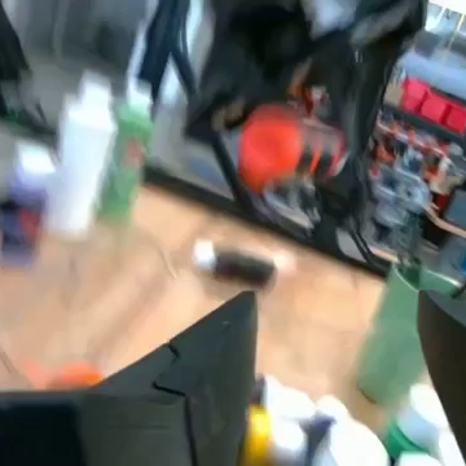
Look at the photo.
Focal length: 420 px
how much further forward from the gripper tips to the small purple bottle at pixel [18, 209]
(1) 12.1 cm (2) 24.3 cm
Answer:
(2) 24.3 cm
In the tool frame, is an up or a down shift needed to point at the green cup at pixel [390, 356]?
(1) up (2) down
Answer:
(2) down
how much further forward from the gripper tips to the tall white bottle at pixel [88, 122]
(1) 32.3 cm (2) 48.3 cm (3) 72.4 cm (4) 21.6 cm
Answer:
(1) 32.3 cm
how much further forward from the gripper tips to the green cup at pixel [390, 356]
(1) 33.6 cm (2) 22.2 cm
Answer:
(2) 22.2 cm
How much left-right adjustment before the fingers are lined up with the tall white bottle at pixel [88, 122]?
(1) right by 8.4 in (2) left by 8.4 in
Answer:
(2) left by 8.4 in
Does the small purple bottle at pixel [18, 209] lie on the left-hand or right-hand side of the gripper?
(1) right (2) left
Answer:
(2) left
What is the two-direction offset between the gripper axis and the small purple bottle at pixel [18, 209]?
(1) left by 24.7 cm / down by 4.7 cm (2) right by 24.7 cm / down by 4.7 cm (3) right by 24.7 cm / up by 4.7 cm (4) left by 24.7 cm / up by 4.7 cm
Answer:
(1) left by 24.7 cm / down by 4.7 cm
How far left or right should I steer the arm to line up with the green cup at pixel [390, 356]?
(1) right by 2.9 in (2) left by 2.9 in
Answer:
(1) right by 2.9 in
